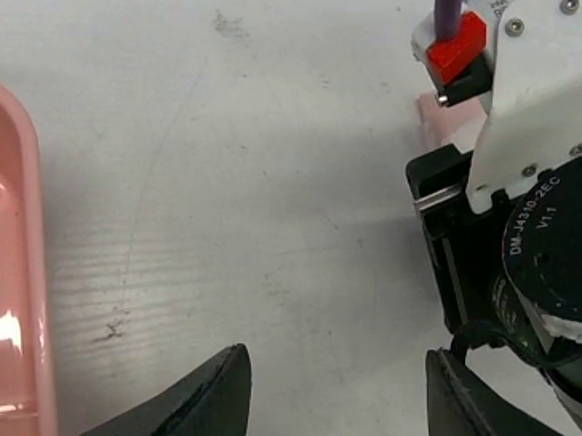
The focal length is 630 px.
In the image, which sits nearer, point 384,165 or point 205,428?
point 205,428

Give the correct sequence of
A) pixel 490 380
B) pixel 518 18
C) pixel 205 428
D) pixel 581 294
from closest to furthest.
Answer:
pixel 205 428, pixel 581 294, pixel 518 18, pixel 490 380

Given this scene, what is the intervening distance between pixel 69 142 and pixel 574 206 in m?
0.236

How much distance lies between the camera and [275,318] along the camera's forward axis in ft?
1.070

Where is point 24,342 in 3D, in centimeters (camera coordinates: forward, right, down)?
(28.4, -11.6, 5.5)

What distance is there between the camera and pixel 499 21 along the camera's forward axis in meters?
0.198

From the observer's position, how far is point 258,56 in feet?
1.163

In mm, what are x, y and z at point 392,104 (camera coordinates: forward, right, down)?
(375, 60, -66)

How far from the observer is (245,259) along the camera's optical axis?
0.328 meters

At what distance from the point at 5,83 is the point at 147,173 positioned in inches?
2.87

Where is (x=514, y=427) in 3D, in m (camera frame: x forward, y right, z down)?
(0.088, 0.033, 0.031)

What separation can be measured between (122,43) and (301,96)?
9.4 centimetres

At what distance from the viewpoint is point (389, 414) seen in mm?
334

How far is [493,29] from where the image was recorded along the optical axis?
0.199 metres

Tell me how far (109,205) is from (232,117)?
0.078 metres

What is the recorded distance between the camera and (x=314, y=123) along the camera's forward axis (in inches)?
14.03

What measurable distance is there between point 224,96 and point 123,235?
9.1cm

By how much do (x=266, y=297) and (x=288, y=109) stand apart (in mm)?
104

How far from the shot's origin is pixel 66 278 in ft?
0.983

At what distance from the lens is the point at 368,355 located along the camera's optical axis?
1.106 feet

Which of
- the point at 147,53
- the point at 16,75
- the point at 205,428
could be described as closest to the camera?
the point at 205,428

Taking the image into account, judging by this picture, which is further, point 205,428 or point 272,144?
point 272,144

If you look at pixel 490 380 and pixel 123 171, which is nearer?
pixel 123 171
